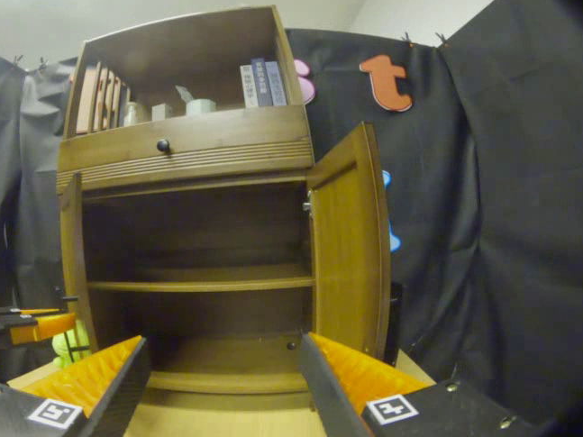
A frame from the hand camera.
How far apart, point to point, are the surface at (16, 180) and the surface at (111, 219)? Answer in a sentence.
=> The distance of the surface at (16, 180) from the surface at (111, 219) is about 407 mm.
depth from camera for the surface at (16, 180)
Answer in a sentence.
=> The distance between the lens and the surface at (16, 180) is 611 mm.
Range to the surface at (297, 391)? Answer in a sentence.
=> The distance between the lens and the surface at (297, 391) is 569 mm.
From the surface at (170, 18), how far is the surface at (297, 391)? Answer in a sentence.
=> The actual distance between the surface at (170, 18) and the surface at (297, 391) is close to 1139 mm.
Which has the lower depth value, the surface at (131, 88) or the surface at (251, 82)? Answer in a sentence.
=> Looking at the surface at (131, 88) and the surface at (251, 82), the camera sits closer to the surface at (251, 82).
